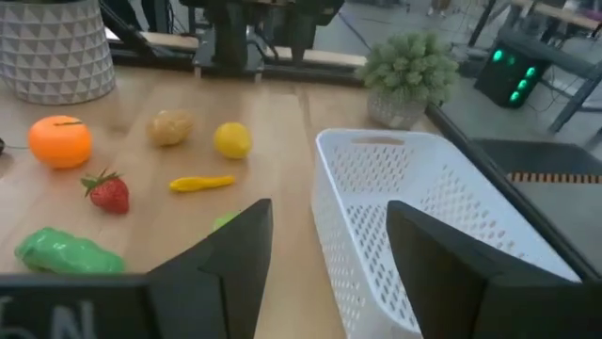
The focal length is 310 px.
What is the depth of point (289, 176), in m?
0.37
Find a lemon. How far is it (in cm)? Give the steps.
Position in the image: (232, 141)
Endpoints: (213, 140), (251, 140)
Apparent span = 251 - 213 = 38 px
Actual span ~ 4.4 cm
Distance from the camera = focal length * actual span / apparent span = 310 * 4.4 / 38 = 35.9 cm
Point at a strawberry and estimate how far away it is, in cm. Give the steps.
Position in the image: (107, 191)
Endpoints: (100, 174), (113, 213)
Apparent span = sqrt((113 - 100)**2 + (213 - 174)**2) = 41 px
Actual span ~ 3.8 cm
Distance from the camera = focal length * actual span / apparent span = 310 * 3.8 / 41 = 28.7 cm
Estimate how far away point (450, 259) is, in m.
0.07
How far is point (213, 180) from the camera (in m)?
0.33
